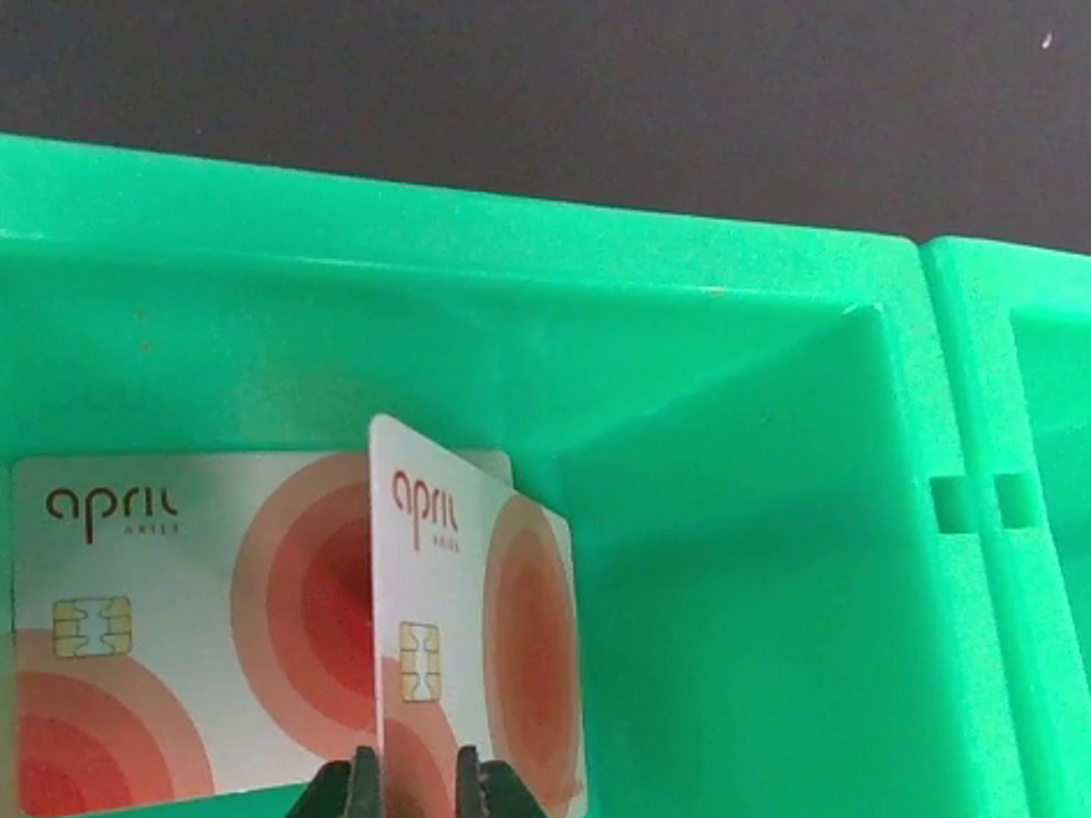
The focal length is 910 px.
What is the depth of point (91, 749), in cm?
13.5
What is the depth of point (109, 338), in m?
0.096
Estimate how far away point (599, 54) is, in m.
0.207
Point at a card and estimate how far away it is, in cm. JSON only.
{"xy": [195, 590], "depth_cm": 14.5}
